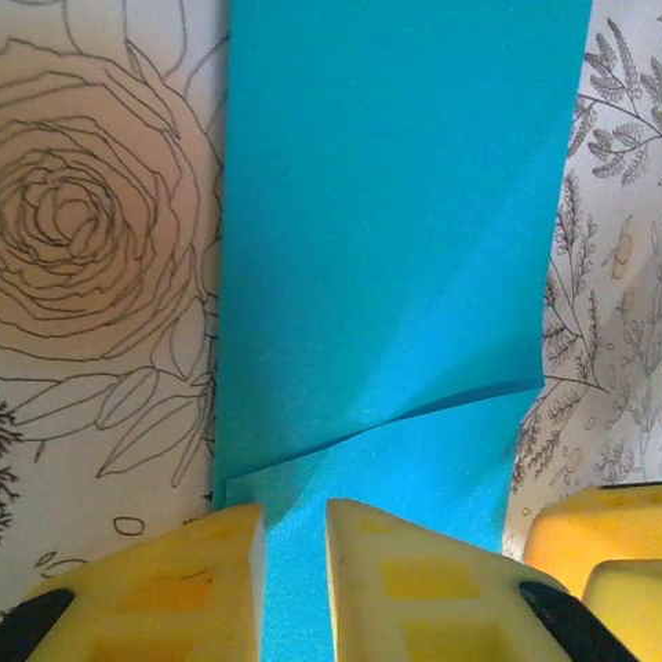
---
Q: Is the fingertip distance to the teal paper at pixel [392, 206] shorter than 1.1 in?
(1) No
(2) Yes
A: 1
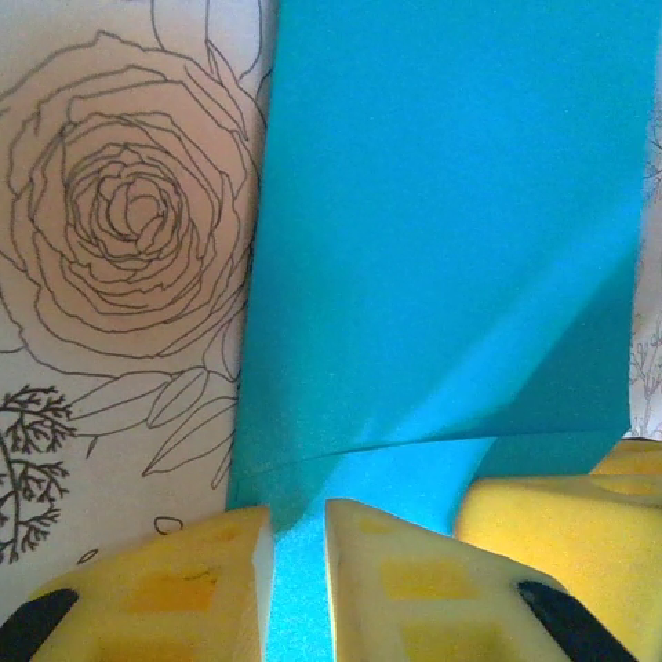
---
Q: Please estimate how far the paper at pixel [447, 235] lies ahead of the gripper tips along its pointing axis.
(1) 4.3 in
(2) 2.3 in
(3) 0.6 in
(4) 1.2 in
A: 4
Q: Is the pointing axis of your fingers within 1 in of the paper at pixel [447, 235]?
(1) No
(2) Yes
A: 1
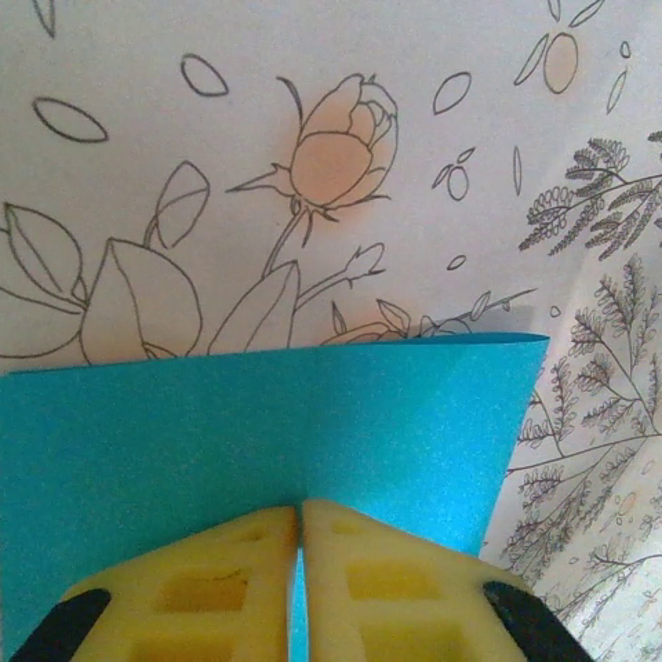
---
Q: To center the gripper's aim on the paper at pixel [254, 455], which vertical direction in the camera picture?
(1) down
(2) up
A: 2
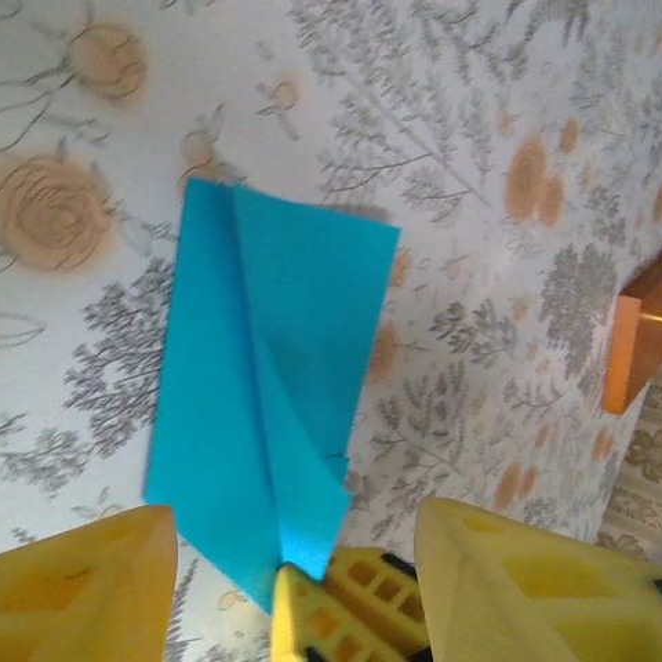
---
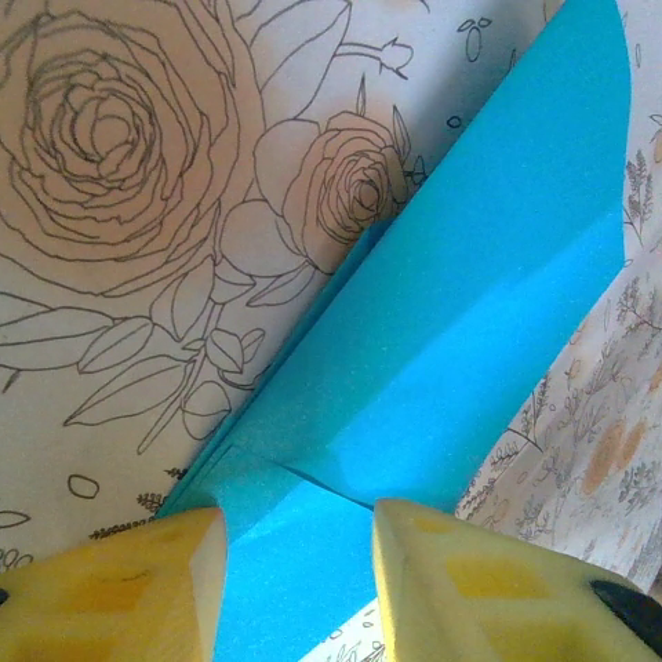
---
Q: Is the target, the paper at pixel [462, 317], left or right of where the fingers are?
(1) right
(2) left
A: 1
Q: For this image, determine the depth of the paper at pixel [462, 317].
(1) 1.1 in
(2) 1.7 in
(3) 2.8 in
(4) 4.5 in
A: 4
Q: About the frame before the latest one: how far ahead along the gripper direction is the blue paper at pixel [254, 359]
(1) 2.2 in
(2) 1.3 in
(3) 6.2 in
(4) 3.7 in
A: 4
